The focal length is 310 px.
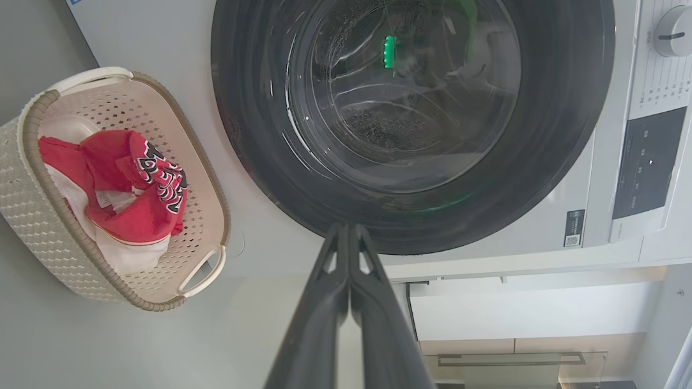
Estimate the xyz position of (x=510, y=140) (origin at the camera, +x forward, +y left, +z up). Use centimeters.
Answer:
(38.5, -20.2, 6.5)

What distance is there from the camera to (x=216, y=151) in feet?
1.56

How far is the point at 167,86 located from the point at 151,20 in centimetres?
8.7

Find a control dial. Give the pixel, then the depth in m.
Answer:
[680,30], 0.284 m

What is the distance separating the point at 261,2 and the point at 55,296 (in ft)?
1.42

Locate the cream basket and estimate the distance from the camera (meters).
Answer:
[15, 177], 0.283 meters

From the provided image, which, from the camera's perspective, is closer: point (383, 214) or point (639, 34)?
point (639, 34)

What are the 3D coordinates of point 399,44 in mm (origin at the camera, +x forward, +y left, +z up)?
(405, -70, 196)

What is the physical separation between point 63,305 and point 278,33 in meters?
0.43

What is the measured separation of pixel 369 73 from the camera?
428 mm

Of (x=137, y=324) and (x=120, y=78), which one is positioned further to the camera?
(x=137, y=324)

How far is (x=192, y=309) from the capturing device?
0.59 meters

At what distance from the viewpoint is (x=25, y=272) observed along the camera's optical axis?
13.69 inches

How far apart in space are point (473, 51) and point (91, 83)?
1.460 ft

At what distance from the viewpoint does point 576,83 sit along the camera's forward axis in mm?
331

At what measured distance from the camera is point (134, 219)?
0.37 metres

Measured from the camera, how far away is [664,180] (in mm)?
372

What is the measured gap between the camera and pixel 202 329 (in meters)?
0.61

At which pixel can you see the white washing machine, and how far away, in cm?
(162,50), 41.4 cm
